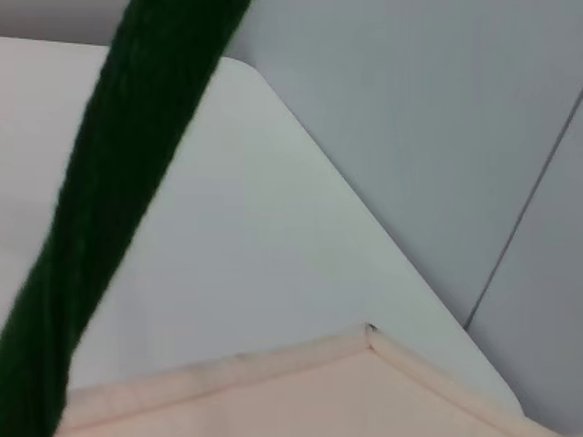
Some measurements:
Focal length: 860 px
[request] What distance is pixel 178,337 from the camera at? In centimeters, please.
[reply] 39.7 centimeters, roughly.
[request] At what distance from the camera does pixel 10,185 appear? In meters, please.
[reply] I'd estimate 0.458 meters.
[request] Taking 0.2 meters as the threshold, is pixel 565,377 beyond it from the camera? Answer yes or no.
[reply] yes
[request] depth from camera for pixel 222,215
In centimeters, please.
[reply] Pixel 222,215 sits about 49.0 centimeters away.
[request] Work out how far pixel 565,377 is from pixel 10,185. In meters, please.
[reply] Approximately 0.296 meters.
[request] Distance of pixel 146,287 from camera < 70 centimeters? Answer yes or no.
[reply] yes
